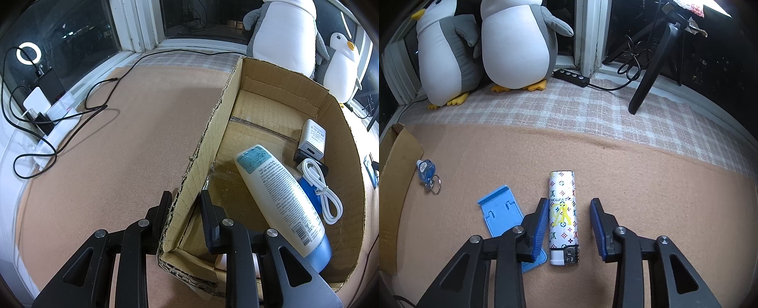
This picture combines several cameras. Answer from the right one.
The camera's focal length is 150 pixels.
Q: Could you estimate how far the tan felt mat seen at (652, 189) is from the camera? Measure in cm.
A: Looks like 13.4 cm.
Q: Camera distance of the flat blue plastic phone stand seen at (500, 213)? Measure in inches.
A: Its depth is about 4.6 in.
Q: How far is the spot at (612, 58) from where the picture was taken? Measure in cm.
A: I'd estimate 22.0 cm.
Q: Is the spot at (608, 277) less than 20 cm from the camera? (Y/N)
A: Y
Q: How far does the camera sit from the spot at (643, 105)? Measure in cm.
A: 20.4 cm from the camera.
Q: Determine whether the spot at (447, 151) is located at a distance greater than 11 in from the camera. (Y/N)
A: N
